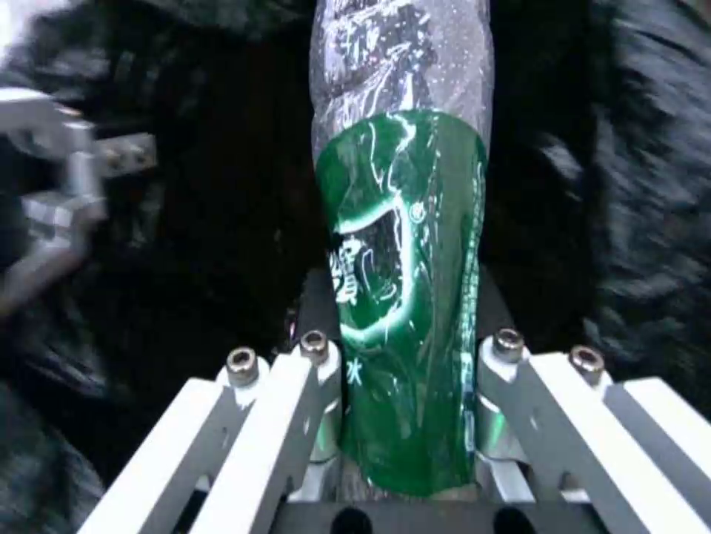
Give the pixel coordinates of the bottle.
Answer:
(403, 297)

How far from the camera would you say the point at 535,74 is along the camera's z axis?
184 mm
